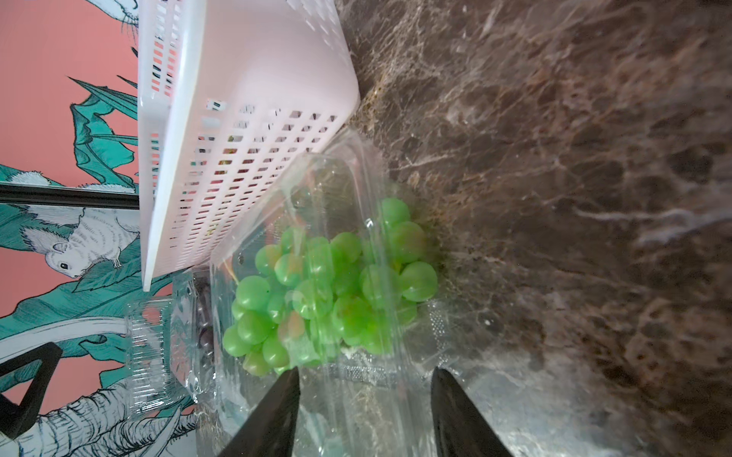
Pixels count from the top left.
Input: How far in front of the tool tip does the white basket at (248, 86) sit along the gripper's pointing direction, ignoring sideways offset? Round it.
Output: about 6 cm
Input: Measure the sideways offset of the white basket at (248, 86) from the jaws. Round it.
Output: left 5 cm
Input: How much higher or lower than the tool line is the white basket at (248, 86), as seen by the wrist camera? Round it.
Output: up 9 cm
